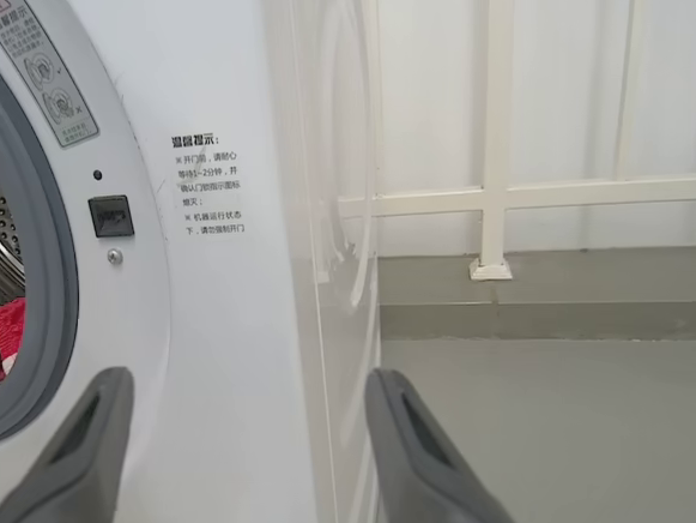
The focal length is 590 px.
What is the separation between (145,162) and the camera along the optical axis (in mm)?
269

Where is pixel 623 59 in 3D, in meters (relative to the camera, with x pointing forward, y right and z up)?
(1.211, 0.483, 0.357)

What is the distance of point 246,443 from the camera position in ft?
1.038

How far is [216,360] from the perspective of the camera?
0.301 metres

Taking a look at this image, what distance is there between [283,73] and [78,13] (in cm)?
9.2

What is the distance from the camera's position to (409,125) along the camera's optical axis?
1279 mm

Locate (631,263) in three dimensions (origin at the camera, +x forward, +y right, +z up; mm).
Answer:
(1280, 545, -10)

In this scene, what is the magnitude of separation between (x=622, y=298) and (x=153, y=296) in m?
1.004

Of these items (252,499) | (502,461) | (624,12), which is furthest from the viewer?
(624,12)

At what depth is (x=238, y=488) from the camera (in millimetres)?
328

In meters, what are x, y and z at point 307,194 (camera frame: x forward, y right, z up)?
(0.316, -0.023, 0.035)

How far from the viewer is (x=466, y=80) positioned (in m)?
1.239

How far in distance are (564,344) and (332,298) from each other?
0.855 m

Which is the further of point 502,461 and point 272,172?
point 502,461

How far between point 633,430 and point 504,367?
22.8cm

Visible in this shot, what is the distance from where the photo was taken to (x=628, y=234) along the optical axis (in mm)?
1356

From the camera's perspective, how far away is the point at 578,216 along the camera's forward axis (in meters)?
1.352

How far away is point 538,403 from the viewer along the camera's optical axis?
962mm

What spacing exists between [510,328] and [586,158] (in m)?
0.371

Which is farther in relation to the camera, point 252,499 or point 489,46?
point 489,46

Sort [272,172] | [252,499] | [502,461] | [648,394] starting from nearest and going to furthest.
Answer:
[272,172], [252,499], [502,461], [648,394]

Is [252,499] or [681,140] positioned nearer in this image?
[252,499]

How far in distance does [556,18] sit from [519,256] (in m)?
0.455
